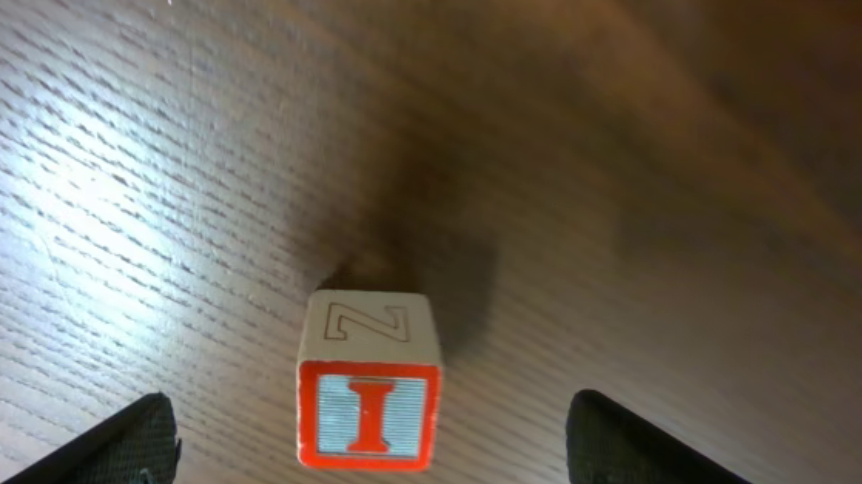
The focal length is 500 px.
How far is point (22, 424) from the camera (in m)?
0.147
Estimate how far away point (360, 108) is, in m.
0.112
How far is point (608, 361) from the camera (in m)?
0.138
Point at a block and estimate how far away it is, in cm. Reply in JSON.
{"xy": [370, 344], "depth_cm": 10.7}
